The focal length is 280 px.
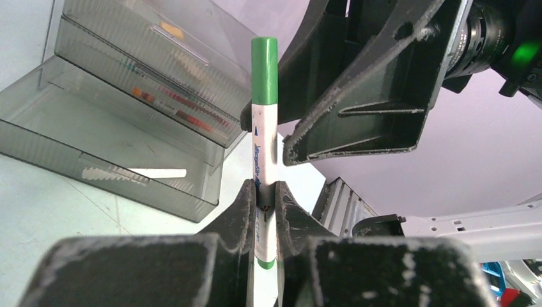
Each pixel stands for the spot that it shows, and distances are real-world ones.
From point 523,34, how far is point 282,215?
0.219 m

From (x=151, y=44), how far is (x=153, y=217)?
0.202 meters

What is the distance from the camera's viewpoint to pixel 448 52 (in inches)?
5.16

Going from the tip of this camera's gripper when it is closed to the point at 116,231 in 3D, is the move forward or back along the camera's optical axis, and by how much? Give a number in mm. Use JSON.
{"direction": "forward", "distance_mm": 146}

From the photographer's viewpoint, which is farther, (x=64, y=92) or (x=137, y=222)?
(x=64, y=92)

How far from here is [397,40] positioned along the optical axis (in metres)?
0.125

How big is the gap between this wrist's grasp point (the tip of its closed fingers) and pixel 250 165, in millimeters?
370

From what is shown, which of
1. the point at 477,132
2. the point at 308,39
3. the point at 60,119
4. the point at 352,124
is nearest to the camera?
the point at 352,124

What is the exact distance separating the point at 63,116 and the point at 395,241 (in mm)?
417

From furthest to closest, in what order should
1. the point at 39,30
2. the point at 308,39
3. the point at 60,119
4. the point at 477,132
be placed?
the point at 477,132, the point at 39,30, the point at 60,119, the point at 308,39

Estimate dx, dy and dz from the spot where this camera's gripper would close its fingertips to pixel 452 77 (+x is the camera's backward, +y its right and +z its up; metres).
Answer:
(-0.042, 0.129, 0.072)

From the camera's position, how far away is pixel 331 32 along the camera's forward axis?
170 mm

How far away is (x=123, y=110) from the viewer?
38.6cm

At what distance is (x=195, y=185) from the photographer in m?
0.404

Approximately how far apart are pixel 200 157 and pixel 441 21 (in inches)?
14.92

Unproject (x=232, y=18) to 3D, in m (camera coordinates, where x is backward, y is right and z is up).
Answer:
(-0.446, -0.064, 0.222)

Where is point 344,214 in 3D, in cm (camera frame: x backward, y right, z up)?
(-60.9, 15.9, -13.3)

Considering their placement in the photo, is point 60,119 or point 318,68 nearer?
point 318,68

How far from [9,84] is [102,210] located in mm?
195

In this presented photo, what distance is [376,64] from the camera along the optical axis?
126 millimetres

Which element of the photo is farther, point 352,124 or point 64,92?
point 64,92

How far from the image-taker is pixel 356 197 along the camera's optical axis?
27.35 inches

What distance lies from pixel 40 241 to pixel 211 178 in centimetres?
21.4

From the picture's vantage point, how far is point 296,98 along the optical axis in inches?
7.01

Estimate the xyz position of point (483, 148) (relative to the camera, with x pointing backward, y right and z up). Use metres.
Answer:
(-0.580, 0.450, 0.013)

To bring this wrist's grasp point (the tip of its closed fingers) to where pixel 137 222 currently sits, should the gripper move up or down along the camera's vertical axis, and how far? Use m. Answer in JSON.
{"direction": "down", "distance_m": 0.061}

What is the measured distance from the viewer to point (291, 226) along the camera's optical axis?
0.085 meters
